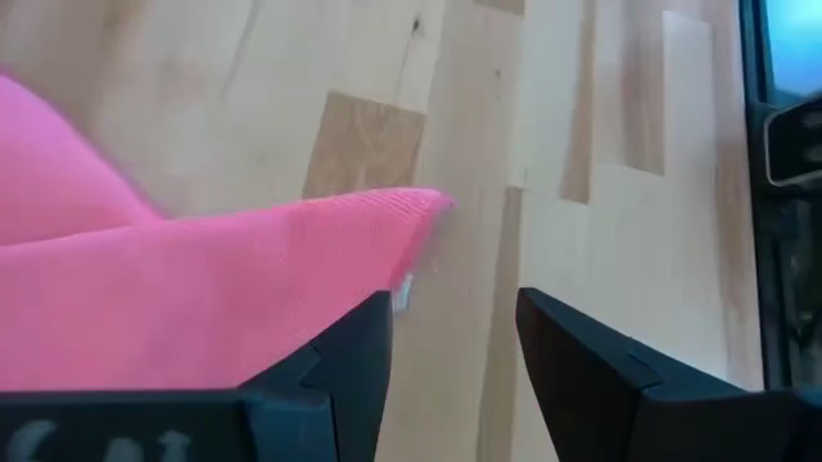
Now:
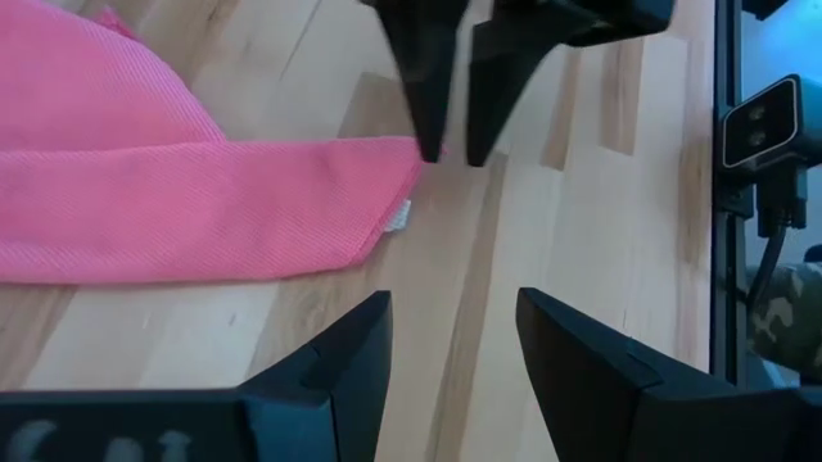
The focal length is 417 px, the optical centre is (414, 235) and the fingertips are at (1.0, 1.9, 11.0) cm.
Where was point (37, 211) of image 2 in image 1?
out of view
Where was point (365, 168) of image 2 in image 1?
[351, 239]
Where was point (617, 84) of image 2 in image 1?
[638, 86]
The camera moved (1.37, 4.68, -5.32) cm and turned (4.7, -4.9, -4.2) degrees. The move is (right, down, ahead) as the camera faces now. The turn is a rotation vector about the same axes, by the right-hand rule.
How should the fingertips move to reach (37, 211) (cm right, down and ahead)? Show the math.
In image 1: out of view, so can't triangulate
Depth by eye ≈ 18.9 cm
Right of the camera ≈ -17.3 cm
Down from the camera ≈ -1.1 cm
From the fingertips = (right, down, depth) - fingertips = (-17.3, -1.1, 18.9) - (1.0, 1.9, 11.0) = (-18.3, -3.0, 7.9) cm
Between the fingers? no
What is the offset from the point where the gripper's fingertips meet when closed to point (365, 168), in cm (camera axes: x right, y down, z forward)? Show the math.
In image 1: (351, 239)
Lens distortion: small
Corrected for the turn = (351, 239) rotated by (-4.7, 4.9, 4.2) degrees = (386, 270)
Parallax in y = 270 - 168 = 102 px
Pixels from centre = 270 - 235 = 35 px
Depth = (focal length × move down - pixels from centre × move ahead) / parallax = (417 × 4.68 - 35 × (-5.32)) / 102 = (1951.56 - (-186.2)) / 102 = 2137.76 / 102 = 21.0 cm
Right of the camera = (x - centre x) × depth / focal length = (365 - 414) × 21.0 / 417 = -2.5 cm
Down from the camera = (y - centre y) × depth / focal length = (168 - 235) × 21.0 / 417 = -3.4 cm
From the fingertips = (right, down, depth) - fingertips = (-2.5, -3.4, 21.0) - (1.0, 1.9, 11.0) = (-3.5, -5.3, 10.0) cm
Between the fingers? no
